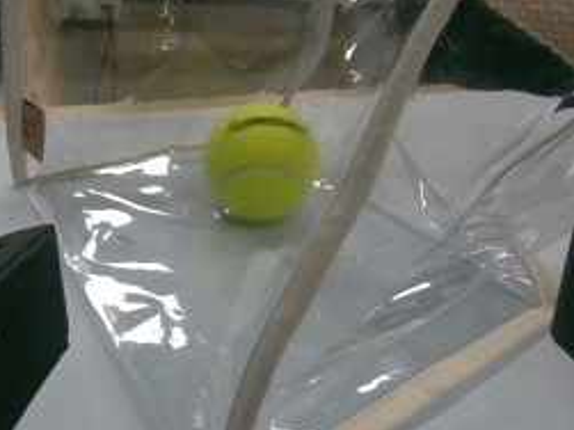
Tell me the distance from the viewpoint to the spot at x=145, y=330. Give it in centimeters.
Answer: About 21.6 centimeters.
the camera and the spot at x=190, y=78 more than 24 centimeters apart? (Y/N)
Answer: Y
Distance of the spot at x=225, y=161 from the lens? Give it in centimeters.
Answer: Maybe 28.3 centimeters.
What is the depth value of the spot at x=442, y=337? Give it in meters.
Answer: The spot at x=442, y=337 sits about 0.236 meters away.
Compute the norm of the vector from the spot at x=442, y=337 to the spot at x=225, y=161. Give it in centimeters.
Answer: 14.8 centimeters or so.
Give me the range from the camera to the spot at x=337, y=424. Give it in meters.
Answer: It's 0.180 meters away.
